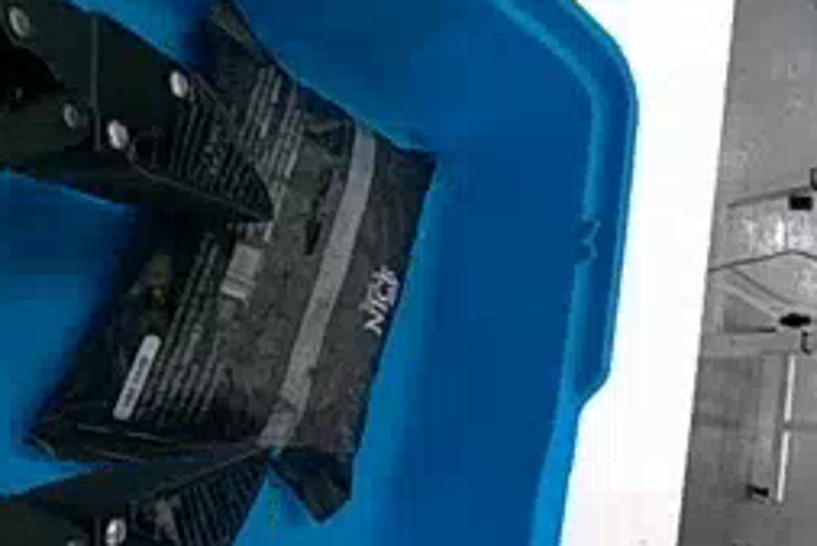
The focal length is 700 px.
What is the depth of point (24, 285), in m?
0.18
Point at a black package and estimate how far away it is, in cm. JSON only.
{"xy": [234, 347], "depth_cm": 19.9}
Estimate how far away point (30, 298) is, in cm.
18.4
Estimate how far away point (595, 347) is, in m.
0.23
